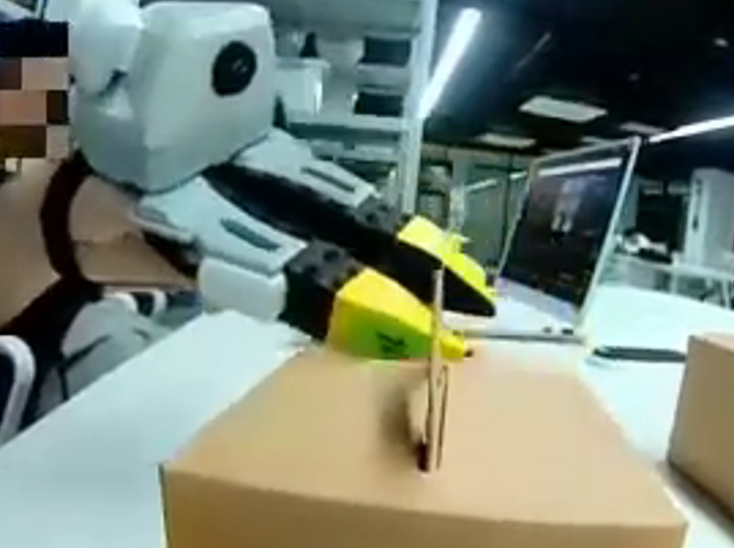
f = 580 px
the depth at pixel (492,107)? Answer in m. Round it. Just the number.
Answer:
6.17
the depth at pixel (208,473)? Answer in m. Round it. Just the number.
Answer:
0.09
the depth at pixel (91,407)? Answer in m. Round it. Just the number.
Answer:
0.33
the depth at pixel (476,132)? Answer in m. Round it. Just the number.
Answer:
5.93
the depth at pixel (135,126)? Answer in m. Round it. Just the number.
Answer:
0.20
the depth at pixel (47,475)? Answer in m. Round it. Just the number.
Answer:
0.24
